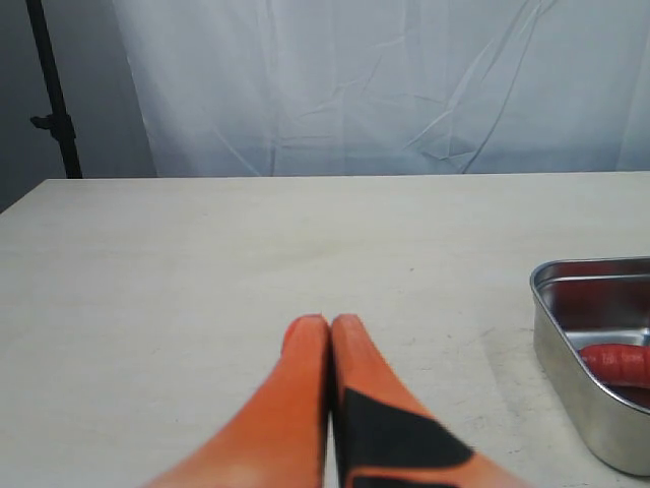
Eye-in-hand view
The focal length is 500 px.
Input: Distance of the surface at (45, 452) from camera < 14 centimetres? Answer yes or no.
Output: no
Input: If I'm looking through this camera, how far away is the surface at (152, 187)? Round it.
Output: 69 centimetres
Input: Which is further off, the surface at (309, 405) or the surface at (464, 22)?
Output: the surface at (464, 22)
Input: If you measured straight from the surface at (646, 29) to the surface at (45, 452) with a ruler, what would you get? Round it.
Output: 78 centimetres
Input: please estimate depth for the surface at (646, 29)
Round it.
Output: 65 centimetres
